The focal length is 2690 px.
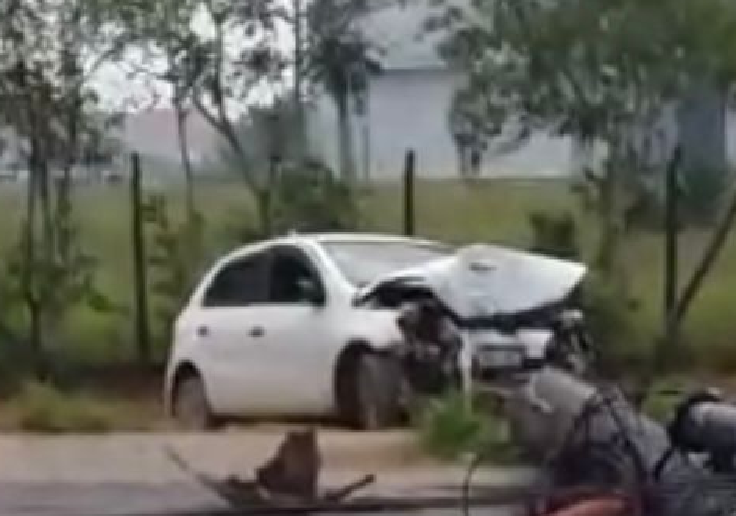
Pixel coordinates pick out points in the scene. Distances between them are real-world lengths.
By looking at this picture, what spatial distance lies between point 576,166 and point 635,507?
15.4m

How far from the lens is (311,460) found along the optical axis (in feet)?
40.3

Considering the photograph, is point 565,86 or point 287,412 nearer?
point 287,412

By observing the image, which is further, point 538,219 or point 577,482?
point 538,219

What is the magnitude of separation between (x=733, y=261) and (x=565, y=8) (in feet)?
8.56

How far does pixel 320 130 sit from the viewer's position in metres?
23.4

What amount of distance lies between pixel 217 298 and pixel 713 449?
1197cm

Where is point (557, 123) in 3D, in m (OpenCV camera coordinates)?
(1.62, -1.15, 23.09)

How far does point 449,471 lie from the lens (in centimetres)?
1441

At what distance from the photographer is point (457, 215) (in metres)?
23.2

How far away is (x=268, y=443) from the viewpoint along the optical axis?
16.6 m

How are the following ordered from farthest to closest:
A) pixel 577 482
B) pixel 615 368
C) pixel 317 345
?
pixel 615 368, pixel 317 345, pixel 577 482

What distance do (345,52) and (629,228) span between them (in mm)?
2874

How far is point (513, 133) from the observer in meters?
23.2

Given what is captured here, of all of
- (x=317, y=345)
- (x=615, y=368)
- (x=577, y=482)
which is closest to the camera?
(x=577, y=482)

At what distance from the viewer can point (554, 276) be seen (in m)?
16.0

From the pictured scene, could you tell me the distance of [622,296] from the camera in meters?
22.4

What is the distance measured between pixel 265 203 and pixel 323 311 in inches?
183

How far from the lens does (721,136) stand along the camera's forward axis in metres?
23.0

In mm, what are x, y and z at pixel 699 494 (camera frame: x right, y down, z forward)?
(928, 663, 7544)

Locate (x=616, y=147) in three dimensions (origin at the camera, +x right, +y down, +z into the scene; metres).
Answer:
(2.13, -0.95, 23.08)

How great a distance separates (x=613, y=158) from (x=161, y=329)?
4.13 meters

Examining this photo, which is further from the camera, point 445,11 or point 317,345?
point 445,11
